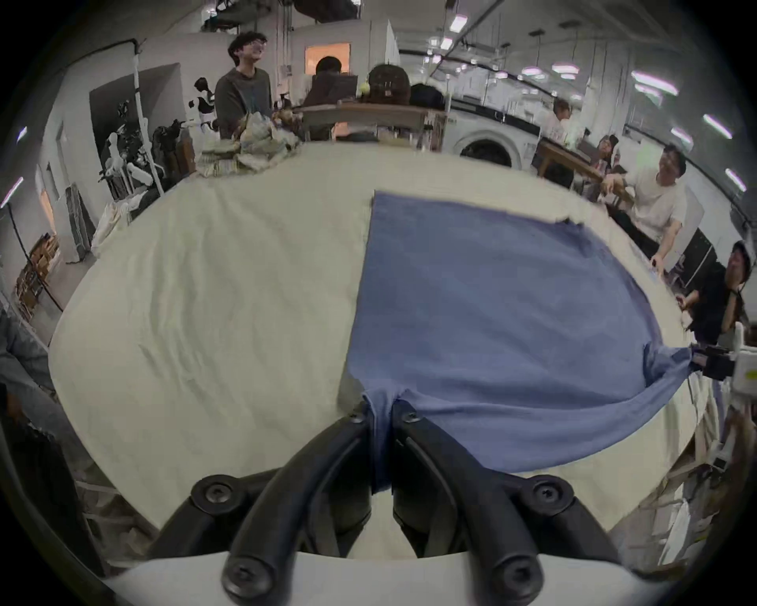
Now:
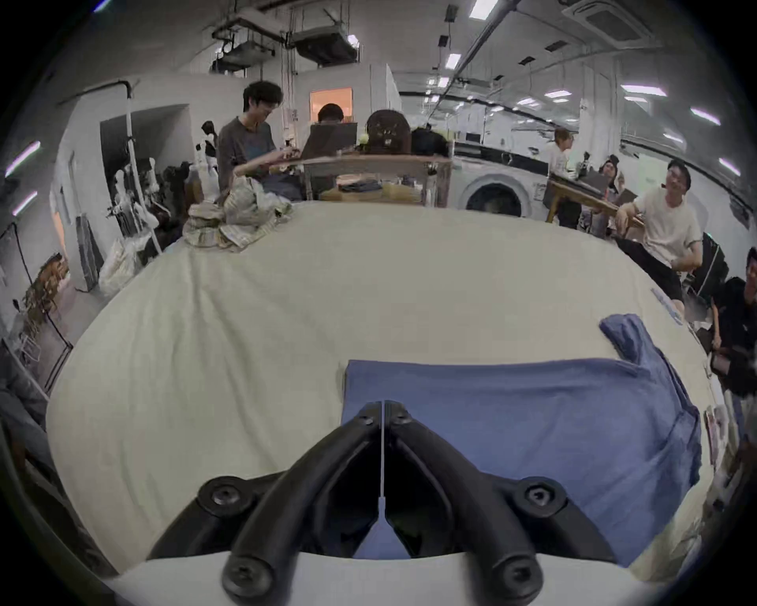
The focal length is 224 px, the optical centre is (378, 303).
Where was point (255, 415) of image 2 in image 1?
[287, 256]
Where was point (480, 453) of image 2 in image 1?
[464, 280]
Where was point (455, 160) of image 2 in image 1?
[451, 113]
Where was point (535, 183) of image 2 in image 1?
[526, 142]
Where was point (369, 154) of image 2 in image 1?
[369, 103]
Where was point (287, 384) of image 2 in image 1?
[313, 238]
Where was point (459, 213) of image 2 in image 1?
[450, 157]
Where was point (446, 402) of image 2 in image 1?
[435, 248]
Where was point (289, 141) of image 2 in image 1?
[283, 95]
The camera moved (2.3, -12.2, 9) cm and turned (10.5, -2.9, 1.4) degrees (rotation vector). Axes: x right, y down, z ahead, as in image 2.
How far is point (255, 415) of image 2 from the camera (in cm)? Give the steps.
Match in image 1: (287, 256)
Lens distortion: too large to triangulate
Estimated depth ≈ 19.2 cm
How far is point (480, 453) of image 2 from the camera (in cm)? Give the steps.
Match in image 1: (464, 280)
Lens distortion: too large to triangulate
Estimated depth ≈ 16.5 cm
